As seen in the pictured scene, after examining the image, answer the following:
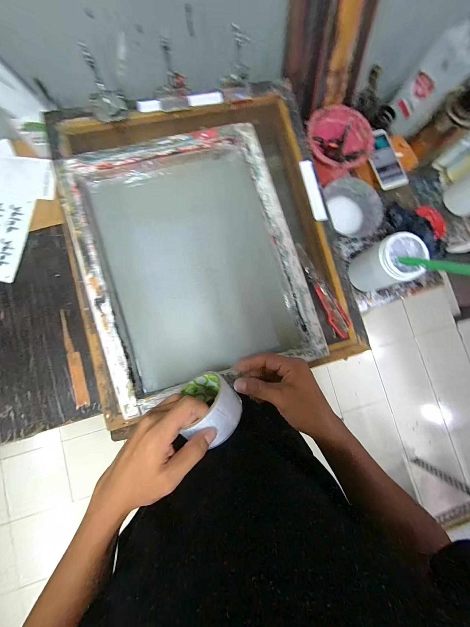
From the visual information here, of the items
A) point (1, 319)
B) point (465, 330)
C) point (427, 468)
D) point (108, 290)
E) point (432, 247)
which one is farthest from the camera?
point (465, 330)

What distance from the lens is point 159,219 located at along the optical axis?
43.9 cm

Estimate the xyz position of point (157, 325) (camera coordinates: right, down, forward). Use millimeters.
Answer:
(-141, 22, 421)

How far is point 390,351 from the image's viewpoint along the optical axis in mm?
1520

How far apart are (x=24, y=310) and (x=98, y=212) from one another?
0.329 m

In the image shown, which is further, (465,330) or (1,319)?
(465,330)

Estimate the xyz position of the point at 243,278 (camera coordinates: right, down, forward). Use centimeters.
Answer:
(1.7, -6.9, 45.0)

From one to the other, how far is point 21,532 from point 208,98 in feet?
6.919

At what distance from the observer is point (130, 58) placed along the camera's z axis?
46.7 centimetres

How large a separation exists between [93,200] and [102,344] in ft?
0.864

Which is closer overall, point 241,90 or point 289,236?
point 289,236

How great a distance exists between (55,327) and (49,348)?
5.0 centimetres

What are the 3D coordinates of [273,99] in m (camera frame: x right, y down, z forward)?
(0.081, -0.451, 0.486)

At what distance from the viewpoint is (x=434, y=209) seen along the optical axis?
2.147 ft

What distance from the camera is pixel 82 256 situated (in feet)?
1.243

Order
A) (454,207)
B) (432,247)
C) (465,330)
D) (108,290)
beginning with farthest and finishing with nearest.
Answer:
(465,330)
(454,207)
(432,247)
(108,290)

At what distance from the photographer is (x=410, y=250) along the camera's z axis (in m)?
0.514

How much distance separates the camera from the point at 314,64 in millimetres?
525

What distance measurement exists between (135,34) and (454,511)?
1832mm

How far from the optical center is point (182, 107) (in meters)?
0.463

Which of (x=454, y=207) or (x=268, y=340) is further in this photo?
(x=454, y=207)

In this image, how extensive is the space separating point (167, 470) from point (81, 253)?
35.0 cm

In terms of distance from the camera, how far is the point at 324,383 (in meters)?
1.358
